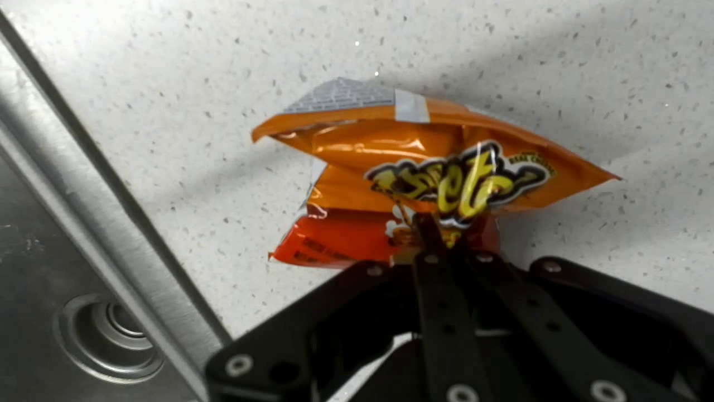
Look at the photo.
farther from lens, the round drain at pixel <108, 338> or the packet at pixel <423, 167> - The round drain
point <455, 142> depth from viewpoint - 13.5 cm
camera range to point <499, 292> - 10.1 cm
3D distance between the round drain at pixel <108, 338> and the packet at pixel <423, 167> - 46.7 cm
